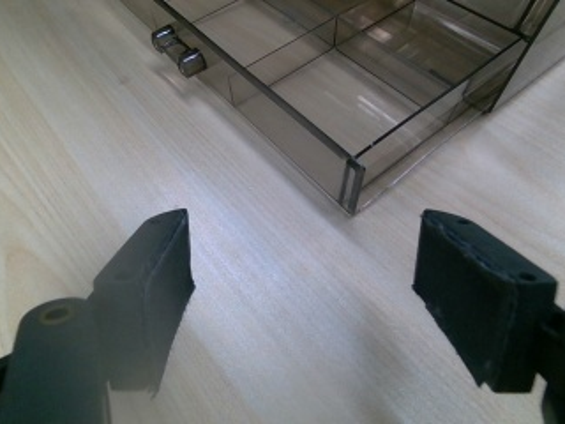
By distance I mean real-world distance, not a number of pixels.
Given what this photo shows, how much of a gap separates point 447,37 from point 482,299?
180 millimetres

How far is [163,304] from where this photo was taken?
7.6 centimetres

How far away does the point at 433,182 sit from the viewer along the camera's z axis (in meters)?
0.16

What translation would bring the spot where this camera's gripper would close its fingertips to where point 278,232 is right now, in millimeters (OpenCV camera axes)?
(-7, 1, 34)

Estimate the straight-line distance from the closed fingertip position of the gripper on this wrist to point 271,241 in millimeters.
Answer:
34

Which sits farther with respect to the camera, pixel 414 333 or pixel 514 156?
pixel 514 156

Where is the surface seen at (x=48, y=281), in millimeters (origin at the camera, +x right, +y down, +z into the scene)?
(-84, 25, 135)

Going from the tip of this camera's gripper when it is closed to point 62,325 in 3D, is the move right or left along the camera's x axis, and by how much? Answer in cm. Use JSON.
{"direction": "left", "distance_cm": 3.9}

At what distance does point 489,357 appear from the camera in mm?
74

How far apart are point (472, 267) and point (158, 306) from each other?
6.2 cm

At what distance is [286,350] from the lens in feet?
0.41

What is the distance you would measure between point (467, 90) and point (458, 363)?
4.10 inches

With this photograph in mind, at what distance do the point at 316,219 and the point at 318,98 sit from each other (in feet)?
0.22

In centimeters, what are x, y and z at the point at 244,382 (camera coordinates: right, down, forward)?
(-1.2, 5.3, 11.9)

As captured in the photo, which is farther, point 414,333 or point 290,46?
point 290,46

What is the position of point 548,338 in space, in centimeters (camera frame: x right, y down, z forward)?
(4.5, 2.2, 6.7)

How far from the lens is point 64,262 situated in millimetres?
139

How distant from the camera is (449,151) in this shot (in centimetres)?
16.8

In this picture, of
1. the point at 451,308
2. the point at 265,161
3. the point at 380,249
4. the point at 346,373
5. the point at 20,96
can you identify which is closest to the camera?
the point at 451,308

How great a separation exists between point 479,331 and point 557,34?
0.491 feet

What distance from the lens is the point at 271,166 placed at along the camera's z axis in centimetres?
16.4

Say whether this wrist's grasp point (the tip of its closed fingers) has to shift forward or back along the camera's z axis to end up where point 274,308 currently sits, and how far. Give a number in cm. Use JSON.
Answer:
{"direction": "forward", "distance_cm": 1.9}

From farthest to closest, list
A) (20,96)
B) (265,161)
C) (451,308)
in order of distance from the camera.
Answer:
(20,96) > (265,161) > (451,308)

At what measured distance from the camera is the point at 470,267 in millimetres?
77

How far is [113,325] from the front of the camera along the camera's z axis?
0.216 feet

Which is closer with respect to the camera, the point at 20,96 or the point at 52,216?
the point at 52,216

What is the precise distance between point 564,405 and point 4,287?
0.529ft
